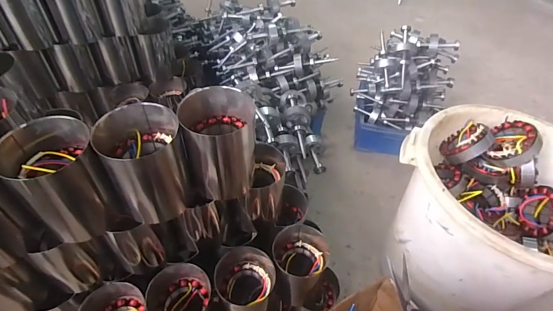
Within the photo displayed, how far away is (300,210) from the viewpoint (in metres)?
0.84

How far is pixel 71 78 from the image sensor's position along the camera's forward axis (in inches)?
40.80

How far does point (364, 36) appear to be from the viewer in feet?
5.68

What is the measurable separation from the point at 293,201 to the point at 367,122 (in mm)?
570

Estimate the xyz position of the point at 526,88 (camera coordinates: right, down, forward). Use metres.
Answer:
(1.370, -0.368, 1.837)

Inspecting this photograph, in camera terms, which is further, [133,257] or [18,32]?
[18,32]

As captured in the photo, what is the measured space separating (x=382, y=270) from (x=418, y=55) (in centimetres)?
73.6

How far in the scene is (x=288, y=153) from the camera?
868 mm

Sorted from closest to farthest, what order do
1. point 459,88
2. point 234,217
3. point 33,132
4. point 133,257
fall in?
point 33,132
point 133,257
point 234,217
point 459,88

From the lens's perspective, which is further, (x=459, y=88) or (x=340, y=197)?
(x=459, y=88)

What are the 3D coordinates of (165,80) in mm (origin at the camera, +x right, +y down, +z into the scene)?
(-366, -246, 1104)

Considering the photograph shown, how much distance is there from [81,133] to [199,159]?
19.0 centimetres

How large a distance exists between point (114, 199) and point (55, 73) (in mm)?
689

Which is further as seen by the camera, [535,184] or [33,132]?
[535,184]

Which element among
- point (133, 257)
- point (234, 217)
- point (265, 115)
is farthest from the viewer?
point (265, 115)

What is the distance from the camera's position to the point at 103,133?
500 mm

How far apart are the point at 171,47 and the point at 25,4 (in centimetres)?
38.1

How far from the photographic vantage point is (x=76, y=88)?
1061 millimetres

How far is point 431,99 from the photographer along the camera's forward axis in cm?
128.3

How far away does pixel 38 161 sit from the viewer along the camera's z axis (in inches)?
20.34

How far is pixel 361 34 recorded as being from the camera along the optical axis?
5.673 feet

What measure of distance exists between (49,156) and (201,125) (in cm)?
24.1

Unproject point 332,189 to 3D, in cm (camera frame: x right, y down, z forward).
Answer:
(20.3, 12.4, 120.5)
